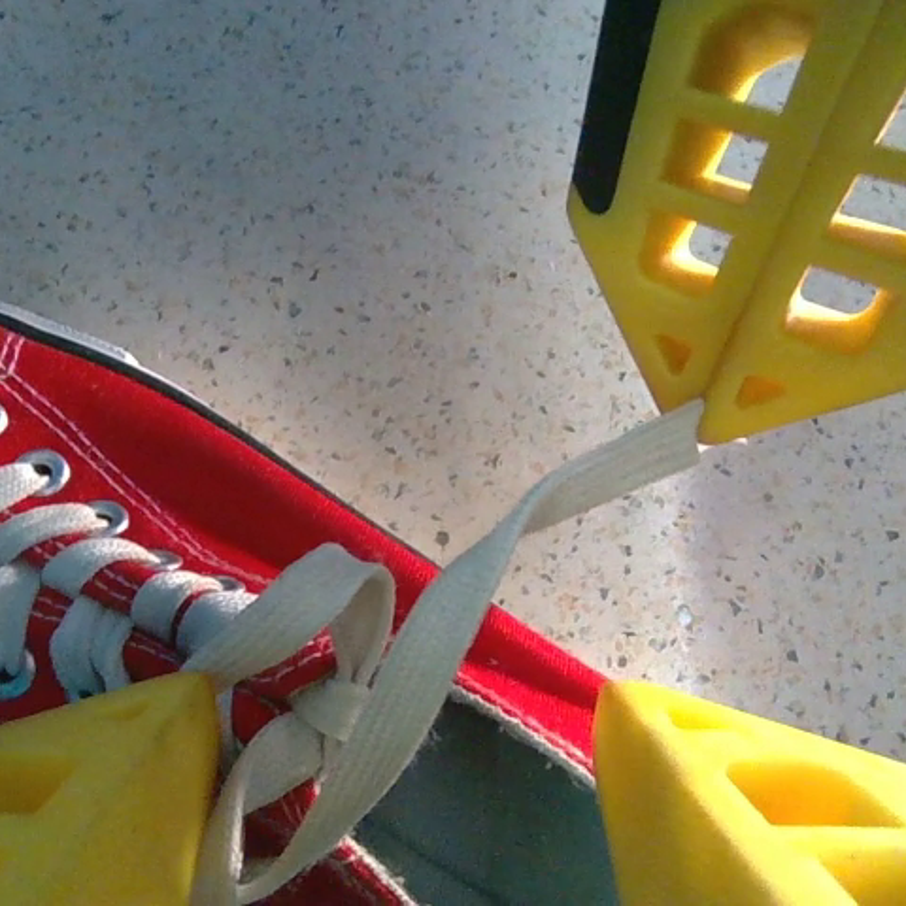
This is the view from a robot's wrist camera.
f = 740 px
**Question:** How far is the shoe from where the picture was taken?
**Answer:** I'd say 126 millimeters.

**Question:** Gripper-to-shoe alignment offset, please.
**Answer:** Move 64 millimeters left and 4 millimeters up.

